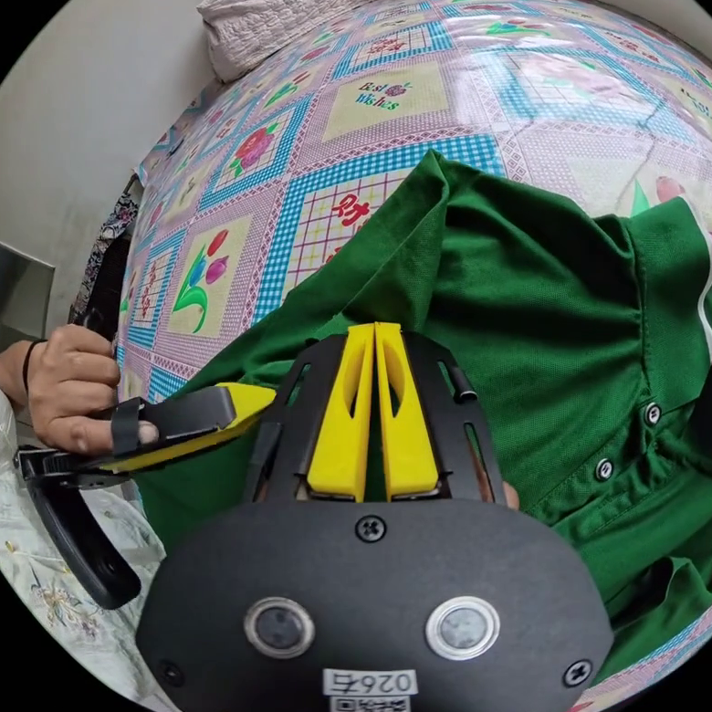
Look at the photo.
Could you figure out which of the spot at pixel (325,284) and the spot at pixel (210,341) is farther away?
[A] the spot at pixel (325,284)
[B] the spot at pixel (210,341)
[B]
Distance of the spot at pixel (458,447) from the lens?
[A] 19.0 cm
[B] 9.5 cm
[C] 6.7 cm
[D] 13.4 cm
[C]
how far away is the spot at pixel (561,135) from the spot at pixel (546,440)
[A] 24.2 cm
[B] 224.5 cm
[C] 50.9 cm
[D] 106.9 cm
[A]
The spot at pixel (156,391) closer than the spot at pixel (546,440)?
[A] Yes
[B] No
[B]
